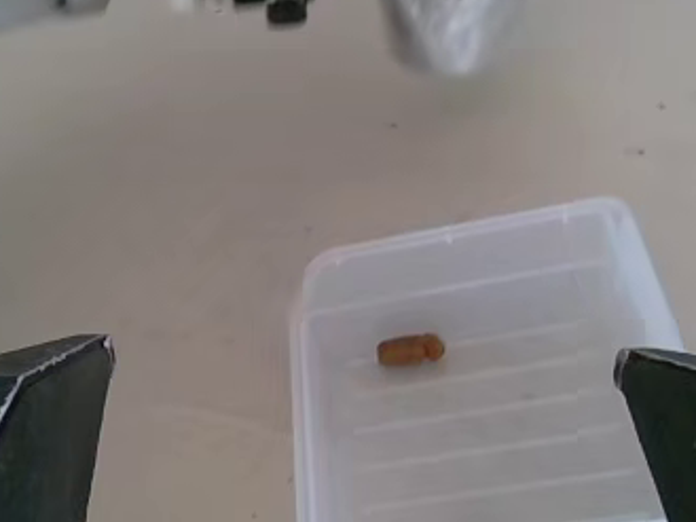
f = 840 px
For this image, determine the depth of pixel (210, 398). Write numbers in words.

twenty-eight centimetres

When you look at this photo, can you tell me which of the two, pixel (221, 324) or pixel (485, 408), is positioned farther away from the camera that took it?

pixel (221, 324)

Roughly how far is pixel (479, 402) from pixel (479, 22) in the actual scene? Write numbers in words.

twelve centimetres

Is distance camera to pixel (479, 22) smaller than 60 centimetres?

yes

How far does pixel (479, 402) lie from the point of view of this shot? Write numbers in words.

twenty-six centimetres

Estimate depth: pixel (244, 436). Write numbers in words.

twenty-seven centimetres

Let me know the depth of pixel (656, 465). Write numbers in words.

ten centimetres

